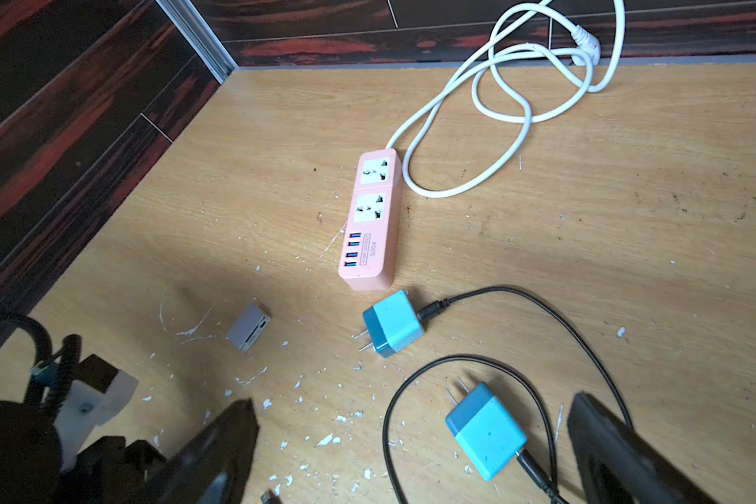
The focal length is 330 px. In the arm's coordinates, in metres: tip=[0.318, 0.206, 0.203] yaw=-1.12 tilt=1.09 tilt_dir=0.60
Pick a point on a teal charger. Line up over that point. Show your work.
Teal charger: at (486, 438)
Where the gripper would land: (473, 449)
Gap right in the image ≈ 0.010 m
Gap up in the image ≈ 0.006 m
Image right, in the arm's axes = (cos(yaw), sin(yaw)) = (cos(-1.12), sin(-1.12)) = (0.436, -0.900)
Image up, in the arm's axes = (-sin(yaw), cos(yaw)) = (0.900, 0.436)
Move = gap right × image right + gap up × image up = 0.010 × (0.436, -0.900) + 0.006 × (0.900, 0.436) = (0.010, -0.006) m
Target = tip + move = (0.318, 0.206) + (0.010, -0.006) = (0.328, 0.200) m
Length of the move = √(0.010² + (-0.006)²) = 0.012 m
Lined up to begin with (within 0.02 m)? 0.012 < 0.02, so yes
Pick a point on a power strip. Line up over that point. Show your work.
Power strip: at (372, 221)
Where the gripper would land: (473, 449)
Gap right in the image ≈ -0.084 m
Gap up in the image ≈ 0.192 m
Image right, in the arm's axes = (cos(yaw), sin(yaw)) = (cos(-1.12), sin(-1.12)) = (0.436, -0.900)
Image up, in the arm's axes = (-sin(yaw), cos(yaw)) = (0.900, 0.436)
Move = gap right × image right + gap up × image up = -0.084 × (0.436, -0.900) + 0.192 × (0.900, 0.436) = (0.136, 0.159) m
Target = tip + move = (0.318, 0.206) + (0.136, 0.159) = (0.454, 0.365) m
Length of the move = √(0.136² + 0.159²) = 0.209 m
Lined up to begin with (within 0.02 m)? 0.209 ≥ 0.02, so no
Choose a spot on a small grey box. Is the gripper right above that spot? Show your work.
Small grey box: at (248, 326)
Where the gripper would land: (473, 449)
Gap right in the image ≈ -0.231 m
Gap up in the image ≈ 0.106 m
Image right, in the arm's axes = (cos(yaw), sin(yaw)) = (cos(-1.12), sin(-1.12)) = (0.436, -0.900)
Image up, in the arm's axes = (-sin(yaw), cos(yaw)) = (0.900, 0.436)
Move = gap right × image right + gap up × image up = -0.231 × (0.436, -0.900) + 0.106 × (0.900, 0.436) = (-0.005, 0.254) m
Target = tip + move = (0.318, 0.206) + (-0.005, 0.254) = (0.313, 0.460) m
Length of the move = √((-0.005)² + 0.254²) = 0.254 m
Lined up (within 0.02 m)? 0.254 ≥ 0.02, so no
